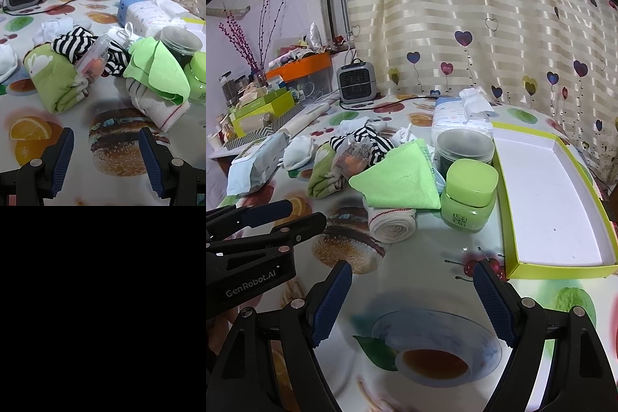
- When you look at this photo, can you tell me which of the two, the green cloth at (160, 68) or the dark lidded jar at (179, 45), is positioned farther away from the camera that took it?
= dark lidded jar
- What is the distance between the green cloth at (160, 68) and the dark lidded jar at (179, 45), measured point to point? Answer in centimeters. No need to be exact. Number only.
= 7
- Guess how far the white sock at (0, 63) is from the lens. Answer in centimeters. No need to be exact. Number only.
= 19
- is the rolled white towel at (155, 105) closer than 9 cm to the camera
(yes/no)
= No
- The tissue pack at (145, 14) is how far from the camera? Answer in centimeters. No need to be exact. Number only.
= 24
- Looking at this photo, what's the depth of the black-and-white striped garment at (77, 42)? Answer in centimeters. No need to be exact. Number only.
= 20
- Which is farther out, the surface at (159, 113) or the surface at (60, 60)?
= surface at (60, 60)
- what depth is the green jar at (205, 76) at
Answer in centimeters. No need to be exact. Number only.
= 17
